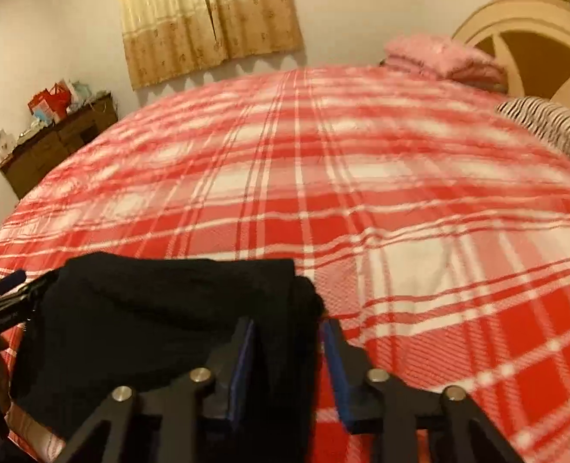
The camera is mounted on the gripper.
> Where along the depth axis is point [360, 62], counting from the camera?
Approximately 1.703 meters.
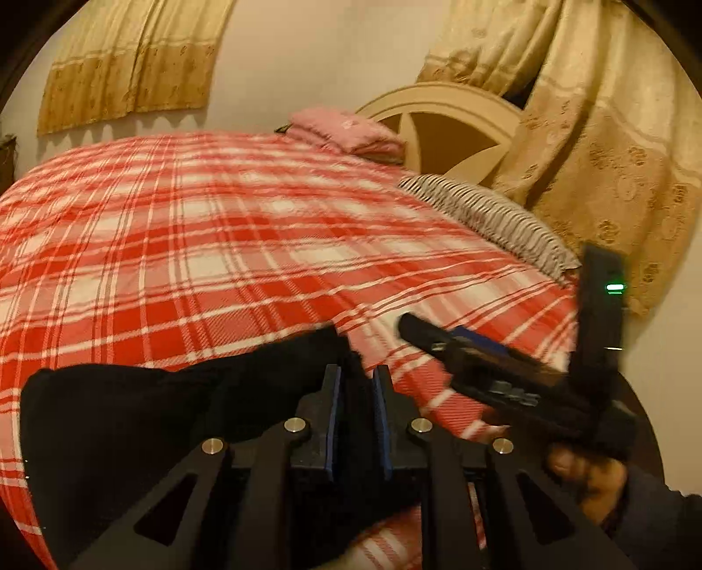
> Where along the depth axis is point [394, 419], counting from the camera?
Approximately 0.080 meters.
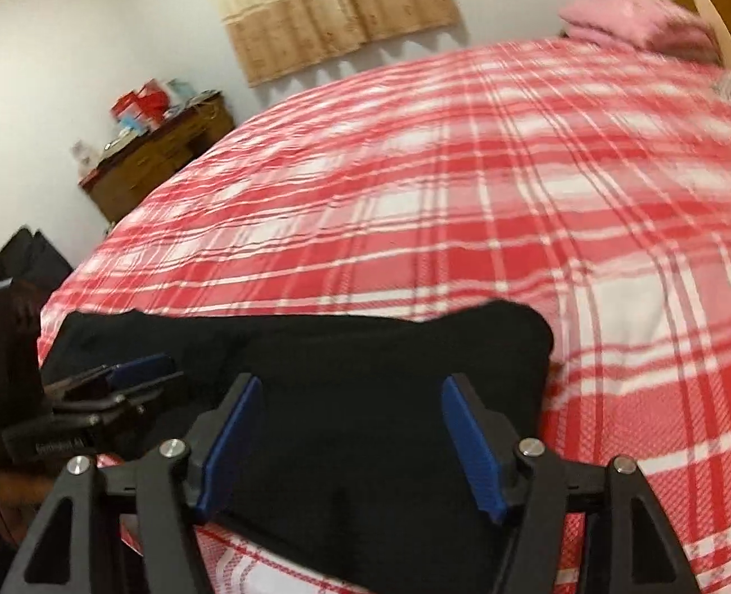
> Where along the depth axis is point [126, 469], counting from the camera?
Approximately 0.065 meters.
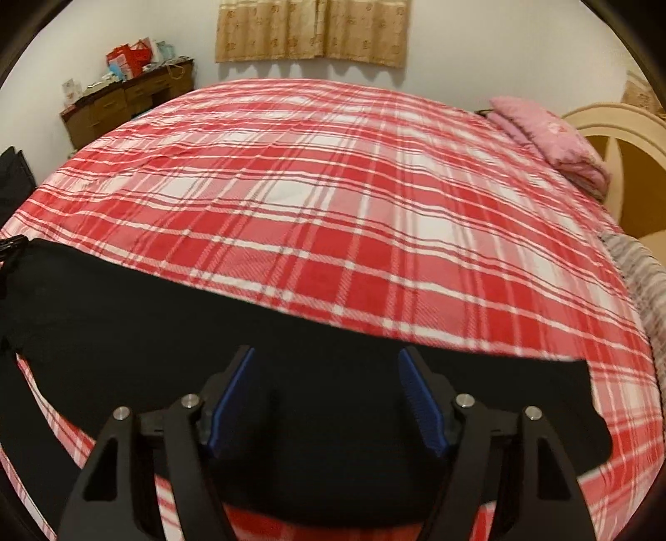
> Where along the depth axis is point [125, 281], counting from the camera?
Approximately 0.165 meters.
